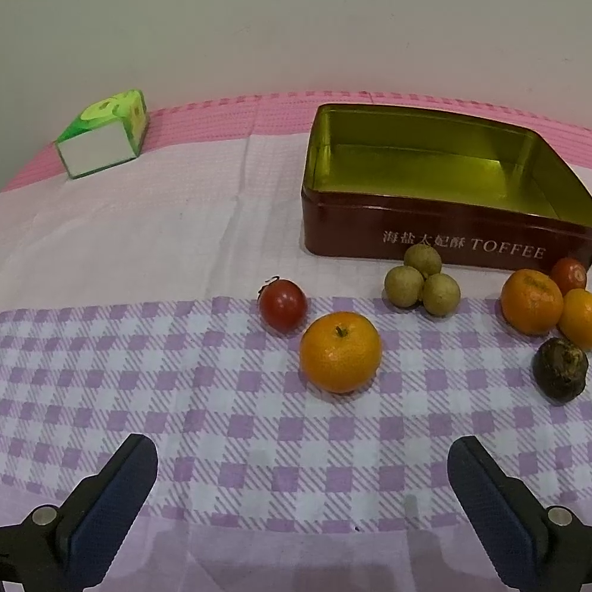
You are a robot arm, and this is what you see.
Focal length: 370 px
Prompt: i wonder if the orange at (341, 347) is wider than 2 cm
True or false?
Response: True.

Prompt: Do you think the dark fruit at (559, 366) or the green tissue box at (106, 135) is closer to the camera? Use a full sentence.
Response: Between the green tissue box at (106, 135) and the dark fruit at (559, 366), the nearer to the camera turns out to be the dark fruit.

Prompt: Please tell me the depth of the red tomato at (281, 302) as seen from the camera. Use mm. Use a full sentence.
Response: From the viewpoint of this photo, the red tomato at (281, 302) is 201 mm away.

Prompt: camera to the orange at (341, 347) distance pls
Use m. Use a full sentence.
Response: In this image, the depth of the orange at (341, 347) is roughly 0.172 m.

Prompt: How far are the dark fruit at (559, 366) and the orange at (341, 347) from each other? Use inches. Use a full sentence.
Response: From the dark fruit at (559, 366) to the orange at (341, 347) it is 5.0 in.

